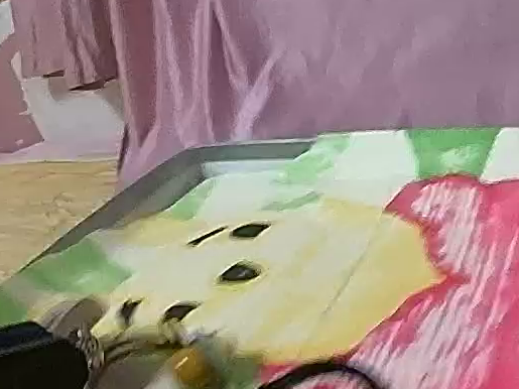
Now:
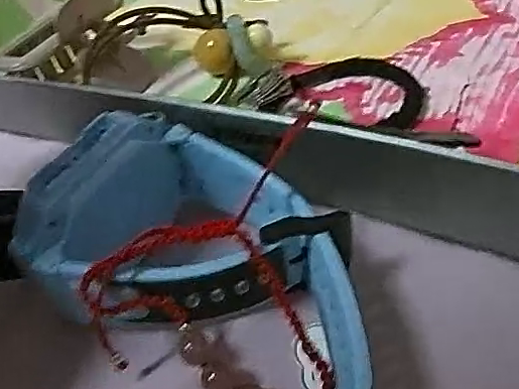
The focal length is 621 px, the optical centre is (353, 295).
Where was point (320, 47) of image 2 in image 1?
[293, 339]
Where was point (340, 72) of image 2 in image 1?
[309, 372]
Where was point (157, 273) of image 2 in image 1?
out of view
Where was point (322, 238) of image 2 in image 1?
out of view
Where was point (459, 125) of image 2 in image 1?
out of view
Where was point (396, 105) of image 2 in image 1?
out of view
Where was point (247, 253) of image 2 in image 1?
out of view
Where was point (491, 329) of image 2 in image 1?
out of view
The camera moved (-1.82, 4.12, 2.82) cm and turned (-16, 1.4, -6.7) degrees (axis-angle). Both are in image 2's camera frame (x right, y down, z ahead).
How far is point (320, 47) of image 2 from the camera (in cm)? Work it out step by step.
Same point in image 1: (293, 339)
Lens distortion: too large to triangulate
Depth ≈ 23.7 cm
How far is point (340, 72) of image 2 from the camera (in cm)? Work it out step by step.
Same point in image 1: (309, 372)
Lens distortion: too large to triangulate
Depth ≈ 21.7 cm
